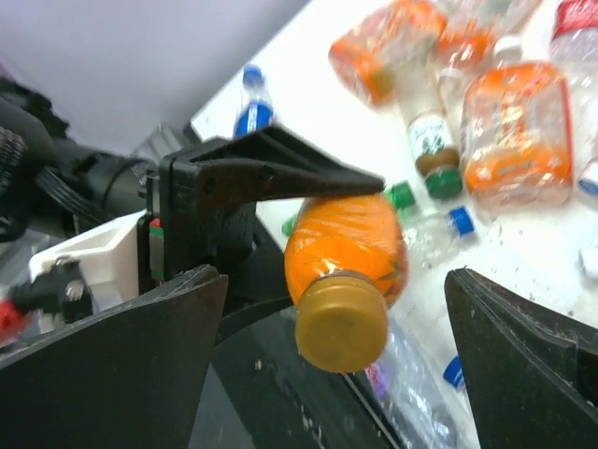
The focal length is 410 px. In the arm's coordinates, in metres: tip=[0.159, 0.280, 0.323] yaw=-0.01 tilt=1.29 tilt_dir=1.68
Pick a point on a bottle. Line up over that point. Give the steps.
Bottle: pixel (345, 252)
Where the gripper would land: (355, 286)
Offset right in the image ~ -0.009 m
Offset up in the image ~ 0.021 m
Image right, in the arm's axes = (cos(yaw), sin(yaw)) = (cos(-0.01), sin(-0.01)) = (1.000, -0.010)
Image up, in the arm's axes = (-sin(yaw), cos(yaw)) = (0.010, 1.000)
Move = offset right * image right + offset up * image up = -0.009 * (1.000, -0.010) + 0.021 * (0.010, 1.000) = (-0.009, 0.021) m
New position = tip + move = (0.159, 0.280) + (-0.009, 0.021) = (0.150, 0.301) m
Length of the move = sqrt((-0.009)**2 + 0.021**2) = 0.023 m
Lined up before moving (within 0.02 m)? 0.023 >= 0.02, so no
